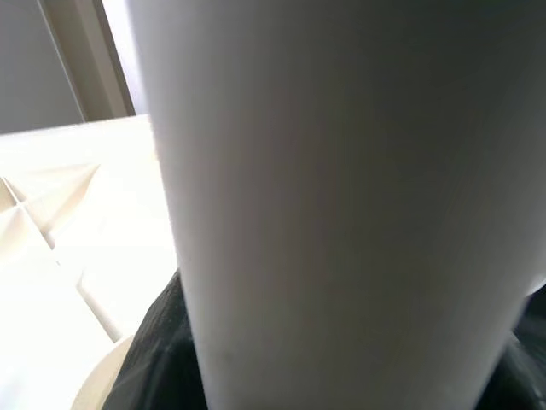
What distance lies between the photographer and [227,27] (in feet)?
0.132

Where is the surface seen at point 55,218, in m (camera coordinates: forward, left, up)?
(0.237, 0.150, -0.012)

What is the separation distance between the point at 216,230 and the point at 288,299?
1.5 cm

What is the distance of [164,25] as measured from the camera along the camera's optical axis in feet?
0.142

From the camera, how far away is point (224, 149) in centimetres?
4.7

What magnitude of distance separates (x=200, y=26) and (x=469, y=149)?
0.119 feet

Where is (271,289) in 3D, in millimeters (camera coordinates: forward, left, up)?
(53, 0, -14)

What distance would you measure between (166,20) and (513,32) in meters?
0.040

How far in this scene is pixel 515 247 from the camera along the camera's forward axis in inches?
2.10

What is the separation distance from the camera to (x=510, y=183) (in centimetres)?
4.6

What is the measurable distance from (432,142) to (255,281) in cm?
3.1

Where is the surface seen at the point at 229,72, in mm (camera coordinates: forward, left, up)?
(43, 5, 16)

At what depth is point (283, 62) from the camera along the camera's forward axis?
0.040 m

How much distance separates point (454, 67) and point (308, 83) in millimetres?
17

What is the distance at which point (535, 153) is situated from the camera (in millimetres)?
44

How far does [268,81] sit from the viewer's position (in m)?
0.042

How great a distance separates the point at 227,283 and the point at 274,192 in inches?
0.72

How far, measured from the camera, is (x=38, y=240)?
21.6cm
